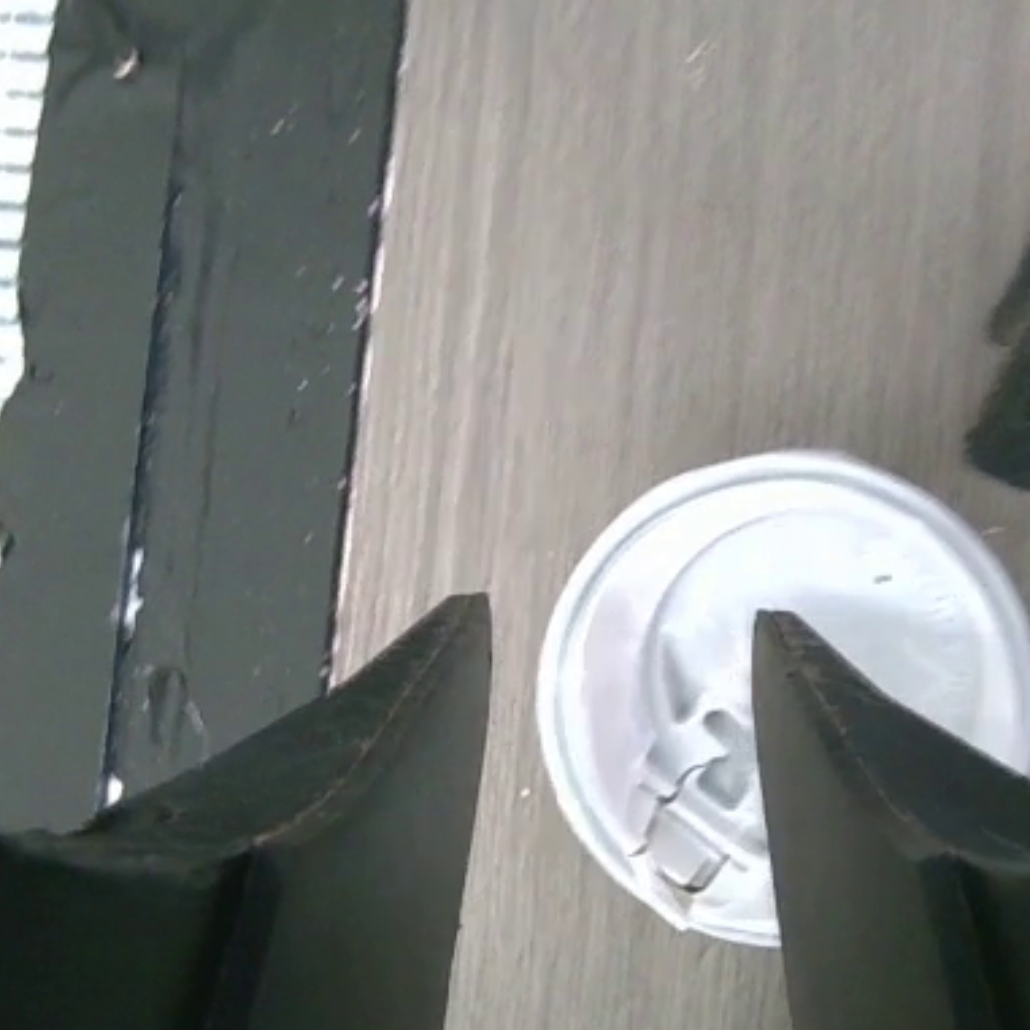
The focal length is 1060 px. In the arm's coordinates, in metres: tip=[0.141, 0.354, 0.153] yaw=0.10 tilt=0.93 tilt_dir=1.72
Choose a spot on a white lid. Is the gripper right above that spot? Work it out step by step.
White lid: at (823, 536)
Spot straight below the gripper: (634, 619)
Error right in the picture ~ 0.034 m
Error up in the picture ~ 0.016 m
Picture right, in the arm's axes = (cos(yaw), sin(yaw)) = (cos(0.10), sin(0.10)) = (0.995, 0.100)
Picture up, in the arm's axes = (-sin(yaw), cos(yaw)) = (-0.100, 0.995)
Move = error right * picture right + error up * picture up = 0.034 * (0.995, 0.100) + 0.016 * (-0.100, 0.995) = (0.032, 0.019) m
Goal = tip + move = (0.141, 0.354) + (0.032, 0.019) = (0.173, 0.373) m
Distance to move = sqrt(0.032**2 + 0.019**2) = 0.037 m
Lined up (within 0.02 m)? 0.037 >= 0.02, so no
